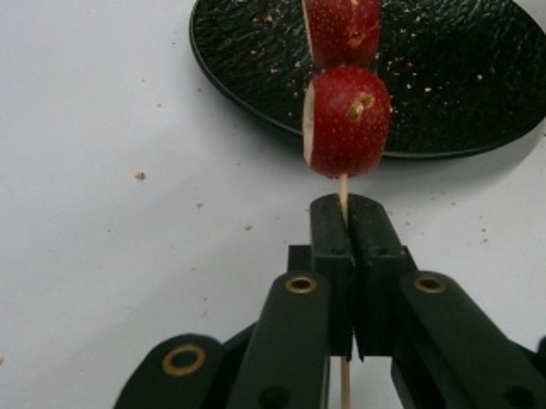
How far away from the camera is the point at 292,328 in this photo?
0.199ft

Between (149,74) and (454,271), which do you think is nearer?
(454,271)

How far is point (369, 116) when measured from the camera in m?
0.082

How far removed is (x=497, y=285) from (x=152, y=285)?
0.136 meters

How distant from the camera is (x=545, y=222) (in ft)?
0.521

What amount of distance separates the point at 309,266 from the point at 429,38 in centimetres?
20.8

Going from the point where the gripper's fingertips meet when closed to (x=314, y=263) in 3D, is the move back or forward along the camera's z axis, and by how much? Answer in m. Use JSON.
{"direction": "back", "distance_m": 0.034}

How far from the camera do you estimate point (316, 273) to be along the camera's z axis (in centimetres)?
7.8

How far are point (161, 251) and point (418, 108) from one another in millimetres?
142

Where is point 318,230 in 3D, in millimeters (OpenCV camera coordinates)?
(11, 6, 87)

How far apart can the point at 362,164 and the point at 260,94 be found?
101 millimetres

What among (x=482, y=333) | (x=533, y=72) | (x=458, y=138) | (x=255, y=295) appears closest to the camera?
(x=482, y=333)

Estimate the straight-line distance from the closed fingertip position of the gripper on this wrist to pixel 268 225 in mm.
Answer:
51

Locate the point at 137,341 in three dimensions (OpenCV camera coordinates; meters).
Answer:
(-0.047, 0.048, 0.132)

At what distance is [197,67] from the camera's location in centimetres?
22.0

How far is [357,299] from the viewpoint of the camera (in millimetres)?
81

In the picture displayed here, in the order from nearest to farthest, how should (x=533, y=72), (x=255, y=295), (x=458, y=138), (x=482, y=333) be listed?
(x=482, y=333)
(x=255, y=295)
(x=458, y=138)
(x=533, y=72)

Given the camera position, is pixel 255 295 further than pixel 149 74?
No

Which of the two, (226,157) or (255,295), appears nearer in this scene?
(255,295)

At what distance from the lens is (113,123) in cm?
19.3

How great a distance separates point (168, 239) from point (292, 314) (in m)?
0.102

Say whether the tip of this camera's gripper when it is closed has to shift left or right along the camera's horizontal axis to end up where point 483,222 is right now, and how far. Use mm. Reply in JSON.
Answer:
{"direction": "right", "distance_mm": 75}

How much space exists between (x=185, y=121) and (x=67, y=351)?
0.376 feet

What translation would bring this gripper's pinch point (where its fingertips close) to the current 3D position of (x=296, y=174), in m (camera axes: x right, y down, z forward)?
(-0.009, -0.022, 0.063)

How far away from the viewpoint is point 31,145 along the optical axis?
18.5cm

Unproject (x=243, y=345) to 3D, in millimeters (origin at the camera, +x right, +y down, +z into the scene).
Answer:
(-5, 26, 68)

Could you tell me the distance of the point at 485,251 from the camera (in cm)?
15.1
